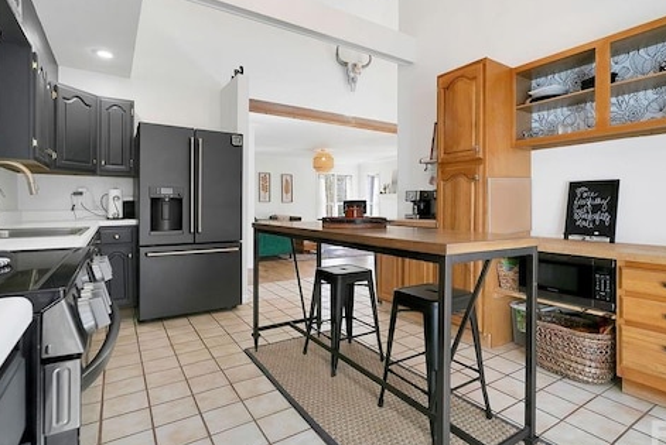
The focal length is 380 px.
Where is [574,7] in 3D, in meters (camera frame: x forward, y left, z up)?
(2.75, -1.83, 1.63)

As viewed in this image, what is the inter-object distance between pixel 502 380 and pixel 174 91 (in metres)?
4.37

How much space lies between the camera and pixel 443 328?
139 cm

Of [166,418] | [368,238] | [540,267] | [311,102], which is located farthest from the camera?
[311,102]

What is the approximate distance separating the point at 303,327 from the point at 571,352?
6.93 ft

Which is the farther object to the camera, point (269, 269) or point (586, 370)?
point (269, 269)

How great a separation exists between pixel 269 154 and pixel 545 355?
877cm

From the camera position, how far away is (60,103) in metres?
3.39

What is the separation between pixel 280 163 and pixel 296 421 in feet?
29.6

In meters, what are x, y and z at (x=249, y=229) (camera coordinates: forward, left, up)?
(4.51, 0.96, -0.07)

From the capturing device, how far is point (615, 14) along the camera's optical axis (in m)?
2.54

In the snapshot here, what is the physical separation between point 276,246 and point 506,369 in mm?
5517

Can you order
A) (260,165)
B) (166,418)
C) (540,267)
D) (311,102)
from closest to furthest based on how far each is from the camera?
(166,418) → (540,267) → (311,102) → (260,165)

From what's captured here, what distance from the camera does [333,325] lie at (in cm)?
254

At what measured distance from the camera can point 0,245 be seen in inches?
68.3

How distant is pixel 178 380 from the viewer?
253cm

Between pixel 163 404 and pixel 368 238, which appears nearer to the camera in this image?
pixel 368 238

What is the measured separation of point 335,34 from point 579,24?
1979 millimetres

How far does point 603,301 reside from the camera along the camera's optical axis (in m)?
2.30

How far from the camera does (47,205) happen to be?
12.5 feet

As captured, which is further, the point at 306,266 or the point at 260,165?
the point at 260,165

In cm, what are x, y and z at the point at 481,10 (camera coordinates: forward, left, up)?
(339, -137, 196)

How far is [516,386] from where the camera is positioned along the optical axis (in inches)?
94.1
